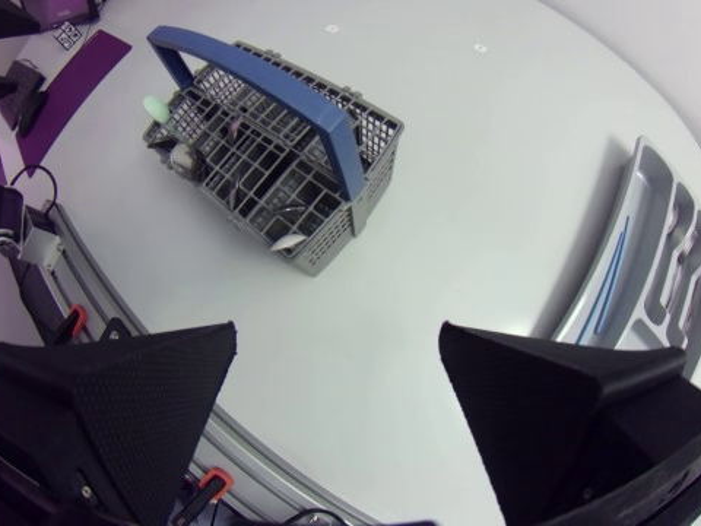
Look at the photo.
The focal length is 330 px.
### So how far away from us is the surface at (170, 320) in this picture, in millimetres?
361 mm

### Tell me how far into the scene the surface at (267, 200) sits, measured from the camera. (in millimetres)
252 mm

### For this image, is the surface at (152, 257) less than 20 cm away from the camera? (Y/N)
N

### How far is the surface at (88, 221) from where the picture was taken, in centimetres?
39.5 cm

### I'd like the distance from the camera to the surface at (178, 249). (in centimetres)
37.6 cm

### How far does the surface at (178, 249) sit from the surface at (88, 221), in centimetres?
19.8 cm

